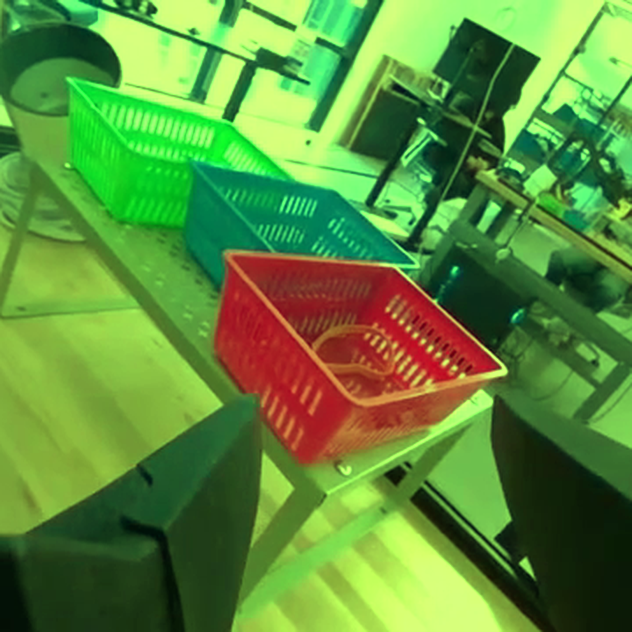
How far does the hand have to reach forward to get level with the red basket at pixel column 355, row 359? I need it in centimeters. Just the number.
25.5
